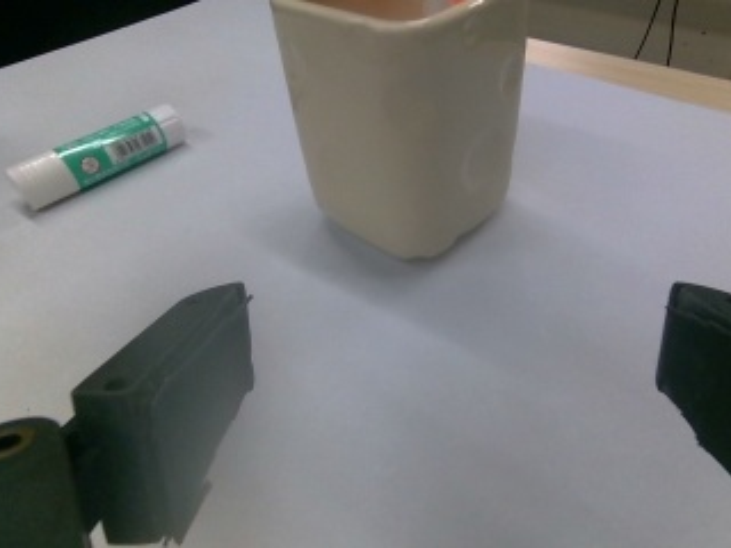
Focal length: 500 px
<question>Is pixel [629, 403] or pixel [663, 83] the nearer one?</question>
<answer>pixel [629, 403]</answer>
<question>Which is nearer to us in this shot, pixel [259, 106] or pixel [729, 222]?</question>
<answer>pixel [729, 222]</answer>
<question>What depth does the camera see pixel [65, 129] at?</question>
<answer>36.8 centimetres</answer>
